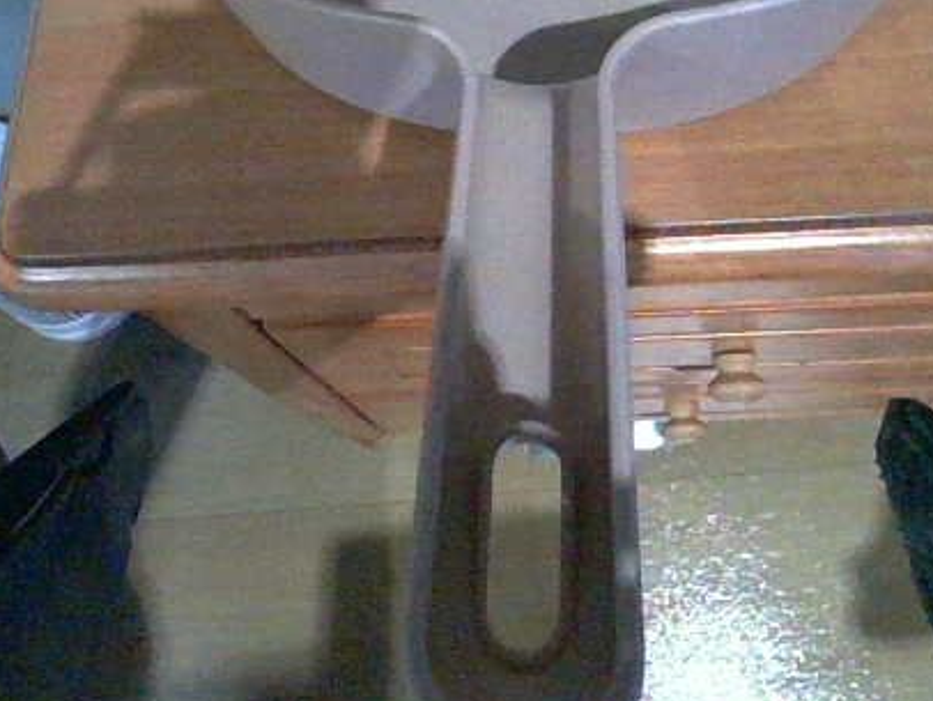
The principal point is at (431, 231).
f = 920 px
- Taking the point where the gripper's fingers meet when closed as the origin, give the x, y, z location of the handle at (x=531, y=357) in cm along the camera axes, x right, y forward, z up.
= (0.8, 5.6, 0.0)
